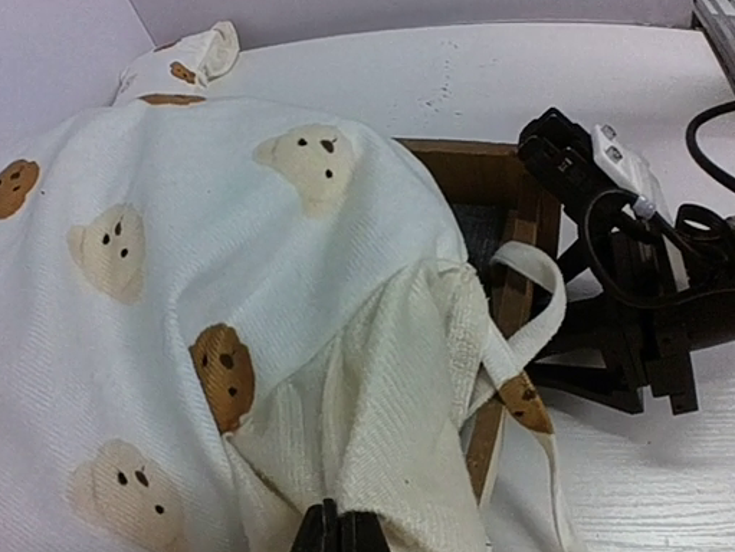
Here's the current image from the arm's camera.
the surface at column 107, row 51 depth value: 559 mm
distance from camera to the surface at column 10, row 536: 110 mm
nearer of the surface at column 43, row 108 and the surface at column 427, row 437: the surface at column 427, row 437
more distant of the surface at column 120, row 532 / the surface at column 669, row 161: the surface at column 669, row 161
